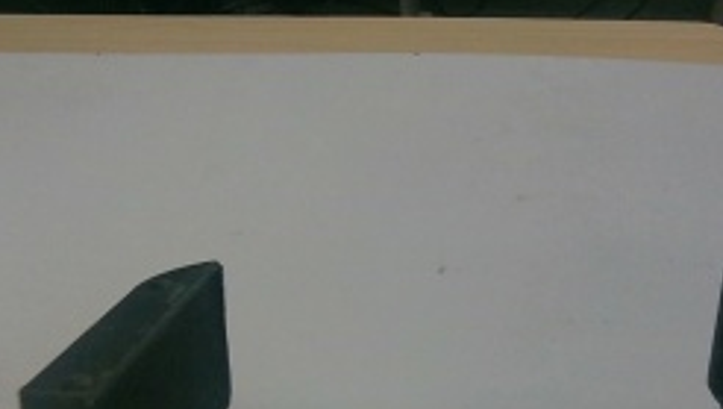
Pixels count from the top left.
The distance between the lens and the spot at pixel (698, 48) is 38.3 cm.
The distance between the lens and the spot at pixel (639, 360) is 20.2 cm.
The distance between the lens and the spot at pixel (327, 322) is 23.2 cm.
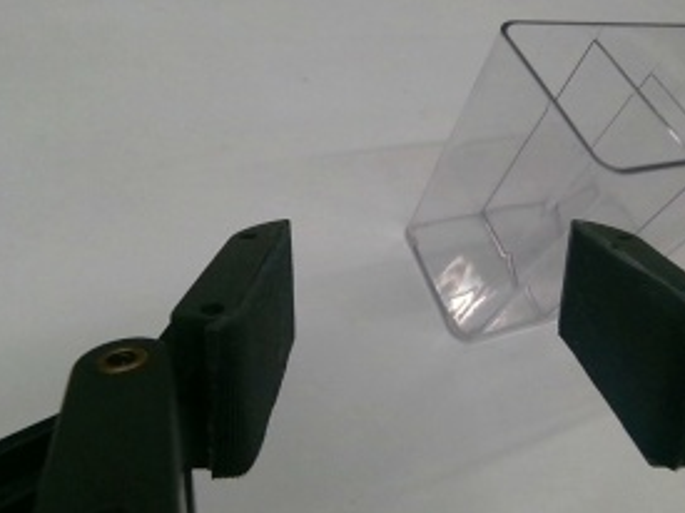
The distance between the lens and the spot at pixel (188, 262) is 21.0 cm.
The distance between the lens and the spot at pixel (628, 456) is 19.8 cm.
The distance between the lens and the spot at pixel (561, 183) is 14.3 cm.
